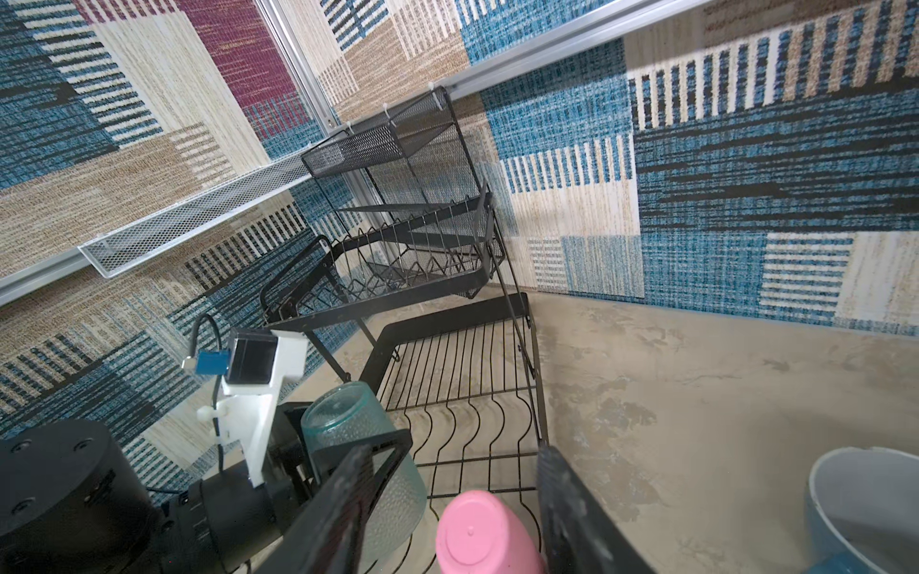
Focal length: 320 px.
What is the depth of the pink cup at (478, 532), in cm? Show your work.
Real size ~ 6.9 cm
Edges: (437, 532), (526, 532)
Apparent size = 526 - 437 = 89 px
Depth = focal length * real size / apparent size = 320 * 6.9 / 89 = 24.8 cm
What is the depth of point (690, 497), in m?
0.31
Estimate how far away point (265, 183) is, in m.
0.66
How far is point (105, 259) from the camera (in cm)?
49.3
